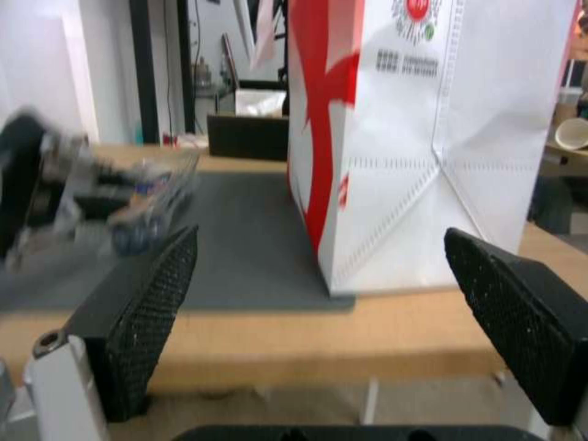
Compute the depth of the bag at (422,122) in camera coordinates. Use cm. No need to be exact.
23 centimetres
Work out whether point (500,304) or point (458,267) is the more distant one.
point (458,267)
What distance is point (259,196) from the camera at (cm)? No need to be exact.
50 centimetres
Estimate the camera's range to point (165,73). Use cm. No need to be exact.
108 centimetres
